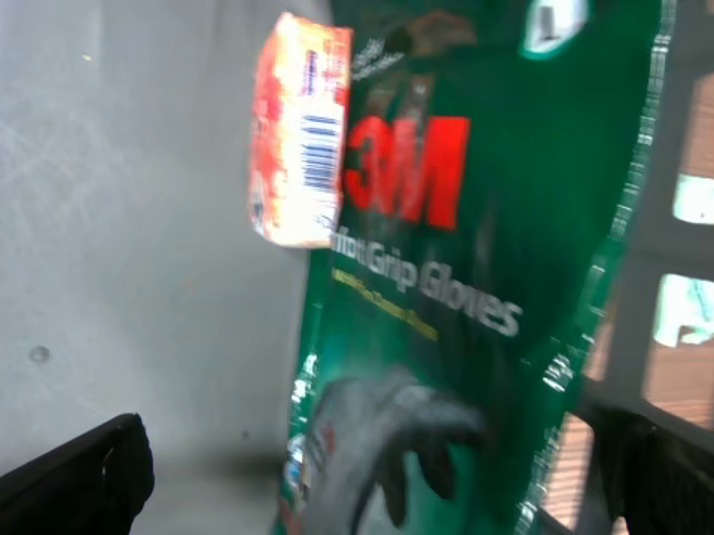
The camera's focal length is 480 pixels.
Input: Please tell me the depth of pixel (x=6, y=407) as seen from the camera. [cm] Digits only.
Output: 18.8
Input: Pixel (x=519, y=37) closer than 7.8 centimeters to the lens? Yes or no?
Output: no
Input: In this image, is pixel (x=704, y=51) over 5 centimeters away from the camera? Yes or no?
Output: yes
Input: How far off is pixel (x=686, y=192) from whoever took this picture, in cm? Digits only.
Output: 8.2
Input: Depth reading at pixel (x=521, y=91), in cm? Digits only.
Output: 10.4
